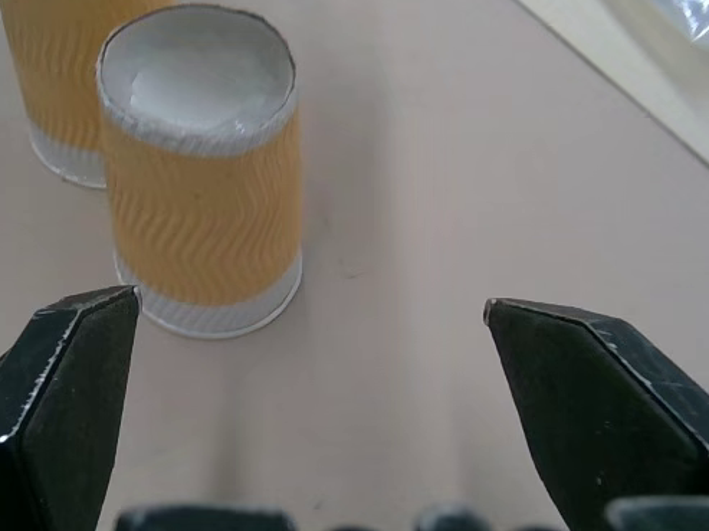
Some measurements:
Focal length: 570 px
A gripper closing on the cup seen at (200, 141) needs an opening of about 0.060m.
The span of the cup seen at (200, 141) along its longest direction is 0.110m.
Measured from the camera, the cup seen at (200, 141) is 0.148m away.
